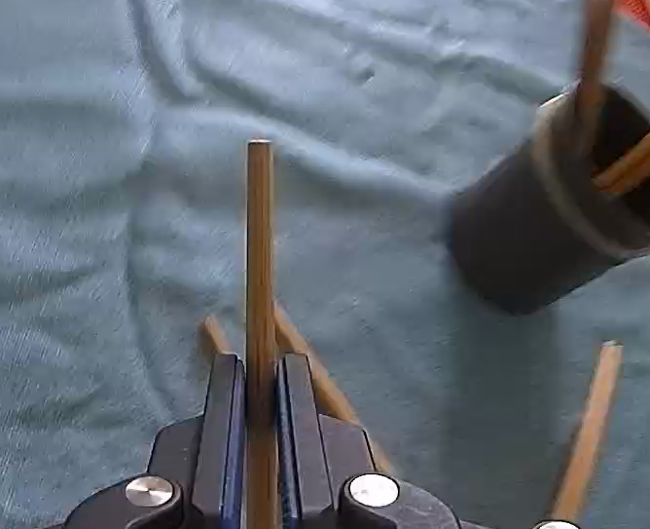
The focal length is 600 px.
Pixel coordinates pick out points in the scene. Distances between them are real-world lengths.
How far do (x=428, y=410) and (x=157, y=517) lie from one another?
0.205 meters

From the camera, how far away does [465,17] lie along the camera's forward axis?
40.9 cm

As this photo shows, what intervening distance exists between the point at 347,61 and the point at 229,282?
0.536 ft

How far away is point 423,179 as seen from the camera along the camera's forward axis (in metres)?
0.320

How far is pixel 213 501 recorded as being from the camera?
7.7 cm

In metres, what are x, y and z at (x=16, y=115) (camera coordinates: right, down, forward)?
(-0.143, -0.068, 0.245)

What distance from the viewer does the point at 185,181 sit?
0.265 metres

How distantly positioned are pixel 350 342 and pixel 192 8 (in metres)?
0.207

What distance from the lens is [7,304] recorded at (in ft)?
0.692

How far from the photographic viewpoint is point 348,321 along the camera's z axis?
266 mm

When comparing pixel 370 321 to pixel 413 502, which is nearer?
pixel 413 502

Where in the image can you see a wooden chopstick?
[260,250]

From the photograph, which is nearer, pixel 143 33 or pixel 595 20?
pixel 595 20

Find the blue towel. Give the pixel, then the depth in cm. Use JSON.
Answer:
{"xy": [32, 172], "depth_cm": 23.7}

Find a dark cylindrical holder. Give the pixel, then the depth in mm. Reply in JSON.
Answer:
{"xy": [567, 221], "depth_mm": 234}

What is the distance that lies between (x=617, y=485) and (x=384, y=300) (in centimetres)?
16.9

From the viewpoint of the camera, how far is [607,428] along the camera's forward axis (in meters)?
0.296

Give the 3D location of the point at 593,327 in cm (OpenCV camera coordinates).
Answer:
(15.6, 3.8, 32.3)

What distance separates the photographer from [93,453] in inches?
7.96
